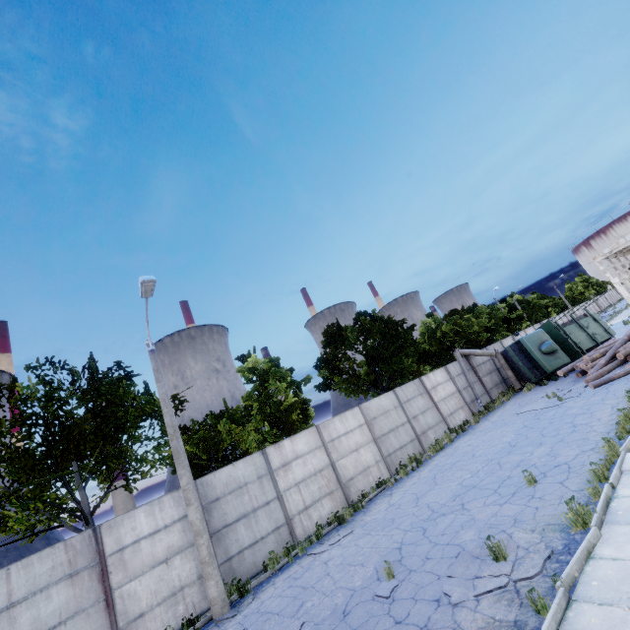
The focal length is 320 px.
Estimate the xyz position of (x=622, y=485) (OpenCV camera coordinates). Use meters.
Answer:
(6.52, 3.62, 6.67)

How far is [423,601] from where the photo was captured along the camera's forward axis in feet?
19.5

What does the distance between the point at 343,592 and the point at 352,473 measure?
7.25m

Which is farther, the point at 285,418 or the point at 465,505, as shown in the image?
the point at 285,418

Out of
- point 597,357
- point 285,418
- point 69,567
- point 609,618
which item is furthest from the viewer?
point 597,357

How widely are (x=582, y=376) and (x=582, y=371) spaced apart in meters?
0.30

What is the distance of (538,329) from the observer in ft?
73.0

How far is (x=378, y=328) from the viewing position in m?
22.1

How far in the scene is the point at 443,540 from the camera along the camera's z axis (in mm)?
7742

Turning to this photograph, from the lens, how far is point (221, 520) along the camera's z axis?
11.3 metres

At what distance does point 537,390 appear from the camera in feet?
66.5

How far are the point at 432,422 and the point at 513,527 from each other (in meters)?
12.3

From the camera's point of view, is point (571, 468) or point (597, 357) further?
point (597, 357)

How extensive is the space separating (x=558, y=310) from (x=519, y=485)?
79.3 metres

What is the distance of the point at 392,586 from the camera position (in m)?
6.82

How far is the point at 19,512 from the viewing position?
10602 mm

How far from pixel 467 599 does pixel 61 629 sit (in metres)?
10.4

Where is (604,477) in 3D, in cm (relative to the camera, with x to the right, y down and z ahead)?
(651, 366, 708)

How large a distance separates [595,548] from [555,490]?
103 inches

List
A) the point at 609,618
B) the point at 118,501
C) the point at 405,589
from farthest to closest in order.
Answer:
the point at 118,501
the point at 405,589
the point at 609,618

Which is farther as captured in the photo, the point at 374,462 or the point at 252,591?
the point at 374,462

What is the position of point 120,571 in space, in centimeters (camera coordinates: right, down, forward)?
(-582, 767, 942)

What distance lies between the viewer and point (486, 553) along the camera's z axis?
6477mm
